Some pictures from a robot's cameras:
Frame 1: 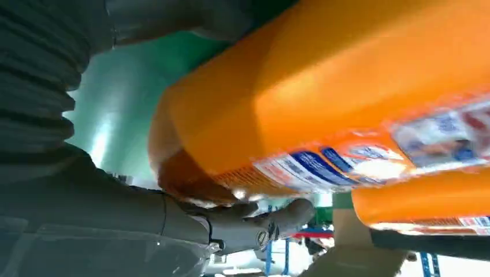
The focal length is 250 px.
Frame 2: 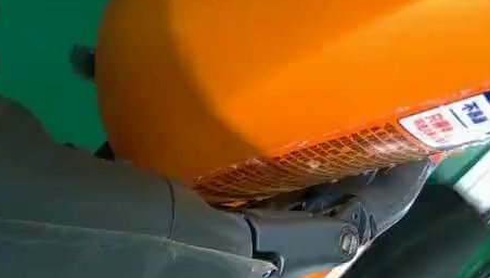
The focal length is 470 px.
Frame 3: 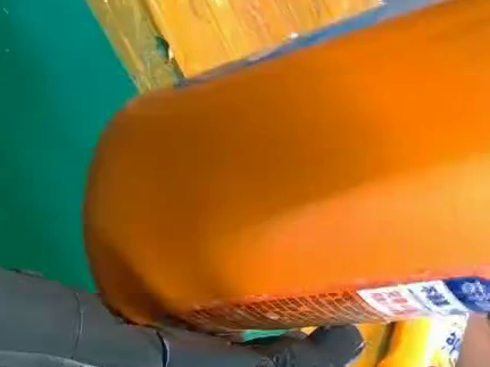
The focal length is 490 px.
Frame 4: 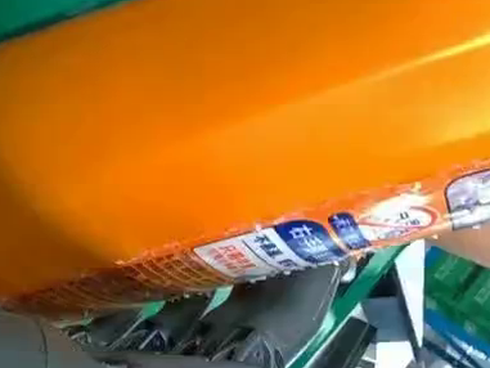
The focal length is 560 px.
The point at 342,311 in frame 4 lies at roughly 78.9 cm from the camera.
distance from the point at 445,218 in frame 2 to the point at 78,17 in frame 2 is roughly 53.0 cm
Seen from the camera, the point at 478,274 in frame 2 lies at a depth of 237.2 cm.
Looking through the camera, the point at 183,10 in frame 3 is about 28.9 cm away.
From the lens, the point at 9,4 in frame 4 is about 26.2 cm away.
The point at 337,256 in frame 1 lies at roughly 73.9 cm from the camera.
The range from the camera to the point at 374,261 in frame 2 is 58.8 cm.
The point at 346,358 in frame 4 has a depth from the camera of 80.4 cm.
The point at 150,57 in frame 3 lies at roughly 27.2 cm from the camera.
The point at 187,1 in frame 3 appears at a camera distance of 29.2 cm.
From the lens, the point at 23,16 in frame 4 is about 26.9 cm away.
